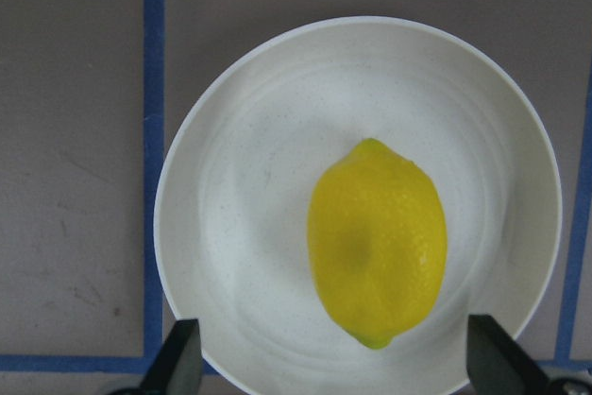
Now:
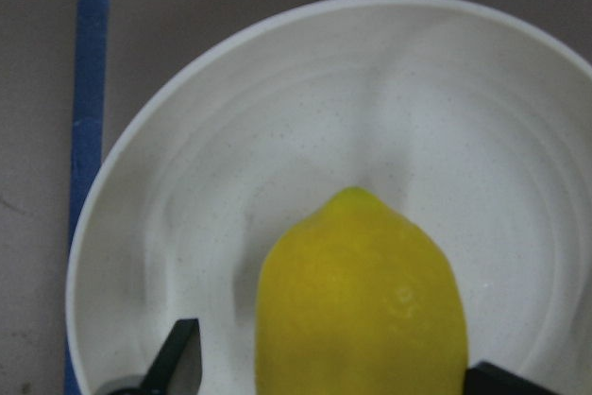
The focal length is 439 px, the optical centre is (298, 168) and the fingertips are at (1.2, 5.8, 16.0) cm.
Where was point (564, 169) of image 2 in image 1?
[481, 125]
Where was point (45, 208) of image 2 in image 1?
[127, 179]
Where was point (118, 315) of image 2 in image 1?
[183, 245]
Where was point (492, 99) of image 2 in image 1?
[425, 80]
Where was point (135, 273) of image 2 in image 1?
[193, 217]
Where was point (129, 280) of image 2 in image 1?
[189, 222]
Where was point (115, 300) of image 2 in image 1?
[181, 236]
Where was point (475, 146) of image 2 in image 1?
[418, 113]
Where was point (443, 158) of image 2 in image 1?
[397, 123]
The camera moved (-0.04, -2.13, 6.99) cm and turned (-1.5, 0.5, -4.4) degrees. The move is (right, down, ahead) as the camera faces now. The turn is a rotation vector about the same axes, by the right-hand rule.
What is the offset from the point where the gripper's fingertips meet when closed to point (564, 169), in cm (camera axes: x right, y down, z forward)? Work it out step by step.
In image 1: (481, 125)
Lens distortion: small
Without the rotation = (481, 125) rotated by (1.5, -0.5, 4.4) degrees = (480, 128)
Shift in x = 480 - 564 = -84 px
Pixels from centre = 480 - 298 = 182 px
Depth = (focal length · move right - pixels from centre · move ahead) / shift = (439 · (-0.04) - 182 · 6.99) / (-84) = (-17.56 - 1272.18) / (-84) = -1289.74 / (-84) = 15.4 cm
Right of the camera = (x - centre x) · depth / focal length = (564 - 298) · 15.4 / 439 = 9.3 cm
Down from the camera = (y - centre y) · depth / focal length = (169 - 168) · 15.4 / 439 = 0.0 cm
Offset = (right, down, depth) - fingertips = (9.3, 0.0, 15.4) - (1.2, 5.8, 16.0) = (8.1, -5.8, -0.6) cm
Between the fingers? no
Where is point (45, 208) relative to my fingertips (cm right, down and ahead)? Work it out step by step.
In image 1: (127, 179)
Lens distortion: small
Without the rotation = (127, 179) rotated by (1.5, -0.5, 4.4) degrees = (123, 154)
Shift in x = 123 - 45 = 78 px
Pixels from centre = 123 - 298 = -175 px
Depth = (focal length · move right - pixels from centre · move ahead) / shift = (439 · (-0.04) - (-175) · 6.99) / 78 = (-17.56 - (-1223.25)) / 78 = 1205.69 / 78 = 15.5 cm
Right of the camera = (x - centre x) · depth / focal length = (45 - 298) · 15.5 / 439 = -8.9 cm
Down from the camera = (y - centre y) · depth / focal length = (208 - 168) · 15.5 / 439 = 1.4 cm
Offset = (right, down, depth) - fingertips = (-8.9, 1.4, 15.5) - (1.2, 5.8, 16.0) = (-10.1, -4.4, -0.5) cm
Between the fingers? no
